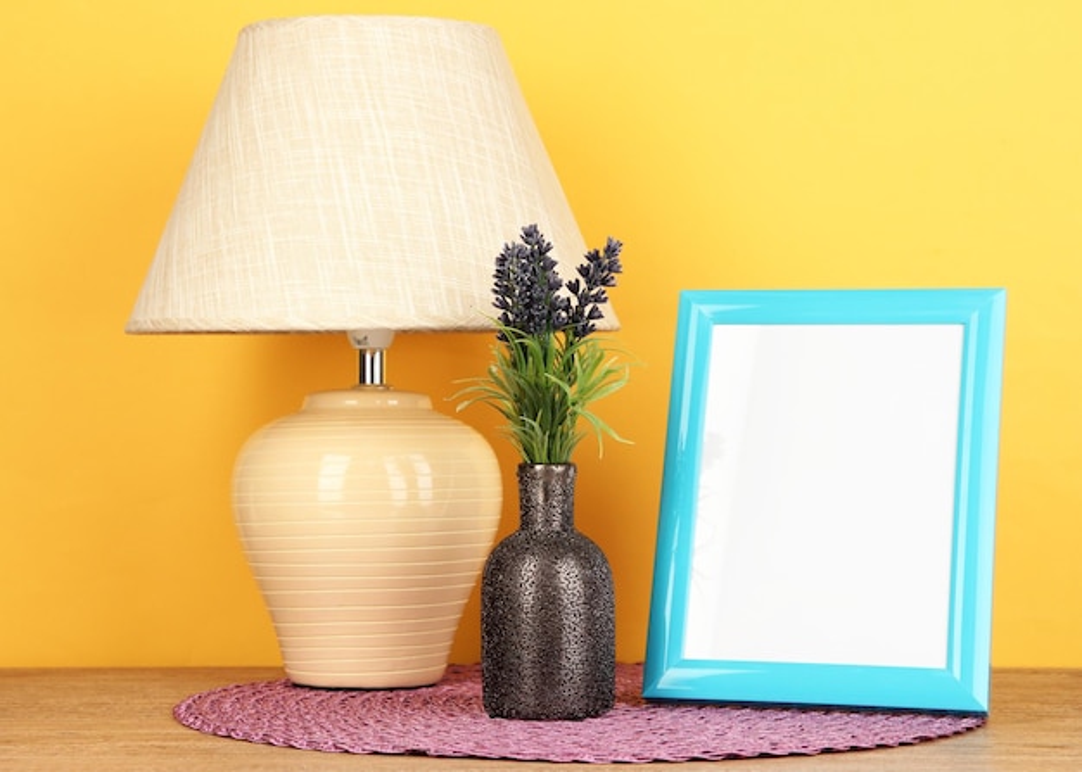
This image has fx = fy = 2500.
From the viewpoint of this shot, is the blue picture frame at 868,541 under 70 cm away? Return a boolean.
False
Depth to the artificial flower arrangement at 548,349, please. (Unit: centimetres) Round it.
Somewhere near 118 cm.
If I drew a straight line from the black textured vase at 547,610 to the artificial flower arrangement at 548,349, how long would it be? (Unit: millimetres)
It's about 123 mm.
